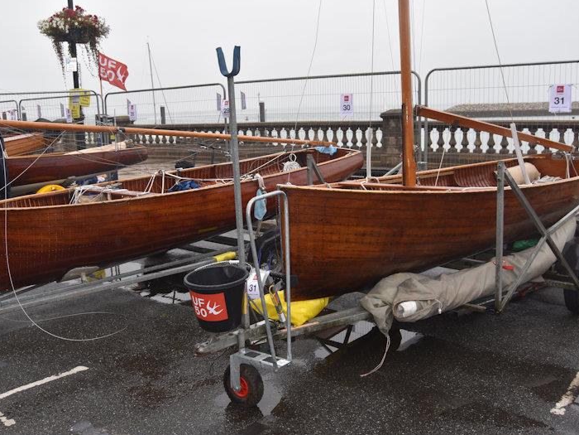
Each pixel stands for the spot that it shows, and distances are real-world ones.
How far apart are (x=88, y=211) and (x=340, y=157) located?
5.00 meters

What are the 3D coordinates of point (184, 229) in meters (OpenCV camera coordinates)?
(-1.12, 0.12, 6.23)

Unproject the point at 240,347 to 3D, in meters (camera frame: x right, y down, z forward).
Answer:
(-0.31, 0.81, 3.66)

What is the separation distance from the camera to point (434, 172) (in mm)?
6678

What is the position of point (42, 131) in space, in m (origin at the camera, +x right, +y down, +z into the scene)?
(-5.57, -1.94, 13.11)

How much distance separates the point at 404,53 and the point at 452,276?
1923mm

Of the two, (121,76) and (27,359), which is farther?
(121,76)

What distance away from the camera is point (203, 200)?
626 centimetres

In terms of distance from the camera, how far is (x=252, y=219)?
24.7ft

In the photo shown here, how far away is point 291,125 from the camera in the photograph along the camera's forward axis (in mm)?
14113

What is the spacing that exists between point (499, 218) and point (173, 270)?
3108 mm

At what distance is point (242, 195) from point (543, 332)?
345cm

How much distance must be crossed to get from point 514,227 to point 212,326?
3.02 m

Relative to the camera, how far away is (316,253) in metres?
4.22

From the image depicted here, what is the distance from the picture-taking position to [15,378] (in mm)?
4277

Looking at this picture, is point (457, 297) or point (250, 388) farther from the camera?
point (457, 297)

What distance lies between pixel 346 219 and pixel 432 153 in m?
7.65

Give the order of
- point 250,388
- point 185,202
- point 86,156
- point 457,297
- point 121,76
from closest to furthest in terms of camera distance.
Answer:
point 250,388
point 457,297
point 185,202
point 86,156
point 121,76

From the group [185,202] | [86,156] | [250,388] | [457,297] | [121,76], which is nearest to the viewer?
[250,388]

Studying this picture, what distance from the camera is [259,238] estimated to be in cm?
647

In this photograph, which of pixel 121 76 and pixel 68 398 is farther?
pixel 121 76

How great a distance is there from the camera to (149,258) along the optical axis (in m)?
7.75

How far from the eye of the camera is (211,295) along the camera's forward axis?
10.9ft
